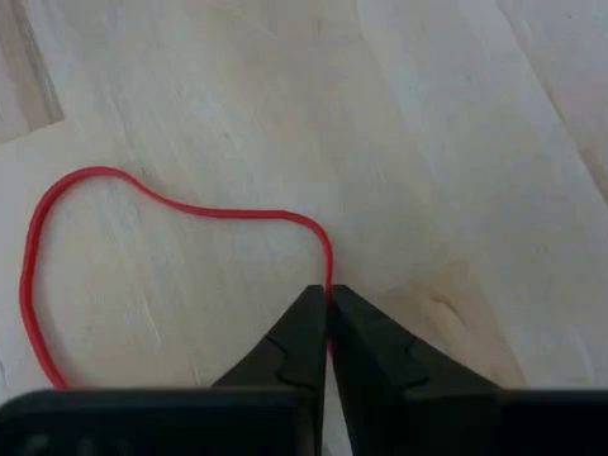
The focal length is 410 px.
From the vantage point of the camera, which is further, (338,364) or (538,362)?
(538,362)

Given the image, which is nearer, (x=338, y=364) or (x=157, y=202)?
(x=338, y=364)

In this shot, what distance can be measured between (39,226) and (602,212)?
0.171m

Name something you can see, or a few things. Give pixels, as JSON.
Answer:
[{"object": "red rubber band", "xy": [86, 228]}]

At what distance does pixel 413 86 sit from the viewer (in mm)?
128

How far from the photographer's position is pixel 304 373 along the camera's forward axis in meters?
0.062

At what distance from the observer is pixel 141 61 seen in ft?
0.418

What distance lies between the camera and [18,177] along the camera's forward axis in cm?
12.4

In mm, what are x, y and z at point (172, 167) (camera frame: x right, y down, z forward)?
(-40, -19, 125)

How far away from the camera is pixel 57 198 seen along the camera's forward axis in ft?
0.407

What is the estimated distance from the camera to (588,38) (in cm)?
13.0

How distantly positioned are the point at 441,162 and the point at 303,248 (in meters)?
0.050

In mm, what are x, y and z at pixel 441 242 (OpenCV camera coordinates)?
(41, 4, 125)

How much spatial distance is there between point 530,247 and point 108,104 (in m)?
0.137

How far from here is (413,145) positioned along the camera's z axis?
0.415 feet

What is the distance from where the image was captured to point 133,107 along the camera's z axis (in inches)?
4.97

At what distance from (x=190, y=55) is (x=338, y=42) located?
47 mm
